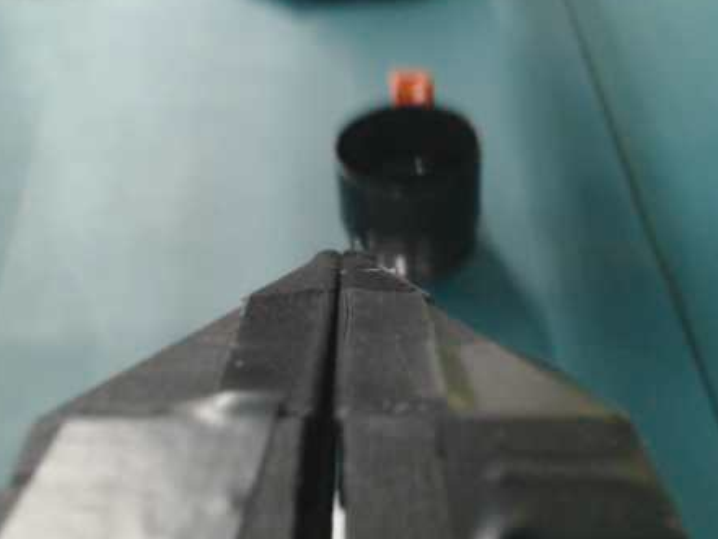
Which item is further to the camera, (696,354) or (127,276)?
(127,276)

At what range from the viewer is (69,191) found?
604 mm

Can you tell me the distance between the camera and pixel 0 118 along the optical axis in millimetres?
672

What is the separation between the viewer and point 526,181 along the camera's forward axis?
576 millimetres

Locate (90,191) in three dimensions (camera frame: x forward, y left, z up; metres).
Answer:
(0.602, 0.157, 0.046)

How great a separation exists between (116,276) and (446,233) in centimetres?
17.8

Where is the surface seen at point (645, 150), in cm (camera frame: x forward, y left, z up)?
(59.0, -16.7, 6.9)

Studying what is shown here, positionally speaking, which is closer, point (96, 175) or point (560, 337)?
point (560, 337)

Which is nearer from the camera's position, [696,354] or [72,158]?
[696,354]

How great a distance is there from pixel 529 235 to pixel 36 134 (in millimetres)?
323

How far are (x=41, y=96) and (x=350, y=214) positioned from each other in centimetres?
29.5

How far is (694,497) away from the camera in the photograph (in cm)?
40.9

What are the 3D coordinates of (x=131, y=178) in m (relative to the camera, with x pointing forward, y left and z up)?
(0.608, 0.135, 0.054)

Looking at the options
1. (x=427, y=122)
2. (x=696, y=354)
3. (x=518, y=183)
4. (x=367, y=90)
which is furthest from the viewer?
(x=367, y=90)

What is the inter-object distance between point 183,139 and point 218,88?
5.9cm

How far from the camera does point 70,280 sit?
1.777 feet

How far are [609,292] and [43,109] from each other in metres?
0.391

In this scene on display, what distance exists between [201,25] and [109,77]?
85mm

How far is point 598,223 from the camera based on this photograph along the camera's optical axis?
54.4cm

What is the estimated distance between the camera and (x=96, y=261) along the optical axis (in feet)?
1.811

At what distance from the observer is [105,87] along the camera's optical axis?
689mm

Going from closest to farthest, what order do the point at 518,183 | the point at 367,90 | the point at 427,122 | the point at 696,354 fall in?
the point at 696,354 → the point at 427,122 → the point at 518,183 → the point at 367,90

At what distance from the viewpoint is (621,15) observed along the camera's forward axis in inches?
28.00
